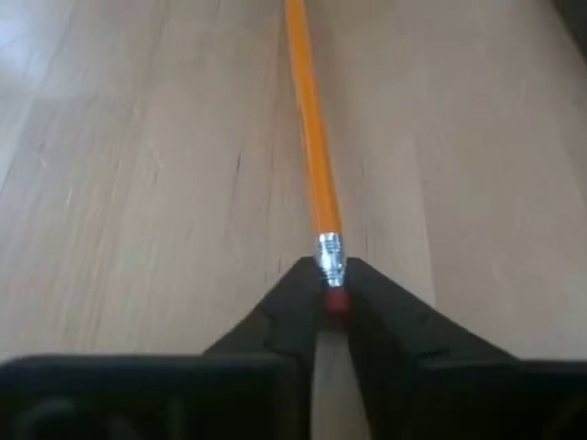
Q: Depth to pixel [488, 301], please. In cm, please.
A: 10.3 cm
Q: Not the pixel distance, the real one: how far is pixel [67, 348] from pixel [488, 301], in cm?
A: 11.2 cm
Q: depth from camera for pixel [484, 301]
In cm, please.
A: 10.3 cm
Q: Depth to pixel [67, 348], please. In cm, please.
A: 10.6 cm
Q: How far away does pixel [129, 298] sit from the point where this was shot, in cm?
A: 11.1 cm
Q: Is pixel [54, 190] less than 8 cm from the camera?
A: no
